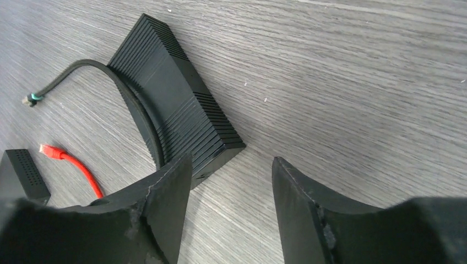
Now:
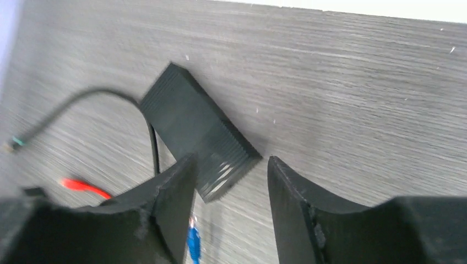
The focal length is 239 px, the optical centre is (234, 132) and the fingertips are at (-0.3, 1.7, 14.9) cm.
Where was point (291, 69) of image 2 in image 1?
[295, 28]
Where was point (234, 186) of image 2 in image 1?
[210, 177]
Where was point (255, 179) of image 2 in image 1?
[235, 171]
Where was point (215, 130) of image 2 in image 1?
[188, 104]
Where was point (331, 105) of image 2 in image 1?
[345, 84]
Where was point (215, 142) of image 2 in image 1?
[186, 120]
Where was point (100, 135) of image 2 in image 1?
[80, 101]
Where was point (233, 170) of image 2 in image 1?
[210, 158]
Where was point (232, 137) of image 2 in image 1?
[206, 116]
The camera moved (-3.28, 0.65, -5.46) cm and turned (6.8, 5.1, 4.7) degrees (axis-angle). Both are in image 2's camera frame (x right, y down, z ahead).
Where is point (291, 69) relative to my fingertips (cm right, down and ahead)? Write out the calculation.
Same point in image 1: (295, 28)
Lens distortion: small
With the camera's turn undone = (295, 28) rotated by (-6.8, -5.1, -4.7) degrees = (264, 58)
Parallax in x = 264 − 291 = -27 px
Pixels from centre = 264 − 234 = 30 px
Depth = (focal length × move right − pixels from centre × move ahead) / parallax = (239 × (-3.28) − 30 × (-5.46)) / (-27) = (-783.92 − (-163.8)) / (-27) = -620.12 / (-27) = 23.0 cm
Right of the camera = (x − centre x) × depth / focal length = (291 − 234) × 23.0 / 239 = 5.5 cm
Down from the camera = (y − centre y) × depth / focal length = (69 − 132) × 23.0 / 239 = -6.1 cm
Offset = (right, down, depth) − fingertips = (5.5, -6.1, 23.0) − (-0.3, 1.7, 14.9) = (5.8, -7.8, 8.1) cm
Between the fingers? no
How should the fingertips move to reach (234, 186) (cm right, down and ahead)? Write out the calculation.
Same point in image 1: (210, 177)
Lens distortion: small
With the camera's turn undone = (210, 177) rotated by (-6.8, -5.1, -4.7) degrees = (192, 211)
Parallax in x = 192 − 234 = -42 px
Pixels from centre = 192 − 234 = -42 px
Depth = (focal length × move right − pixels from centre × move ahead) / parallax = (239 × (-3.28) − (-42) × (-5.46)) / (-42) = (-783.92 − 229.32) / (-42) = -1013.24 / (-42) = 24.1 cm
Right of the camera = (x − centre x) × depth / focal length = (234 − 234) × 24.1 / 239 = 0.0 cm
Down from the camera = (y − centre y) × depth / focal length = (186 − 132) × 24.1 / 239 = 5.4 cm
Offset = (right, down, depth) − fingertips = (0.0, 5.4, 24.1) − (-0.3, 1.7, 14.9) = (0.3, 3.7, 9.2) cm
Between the fingers? no
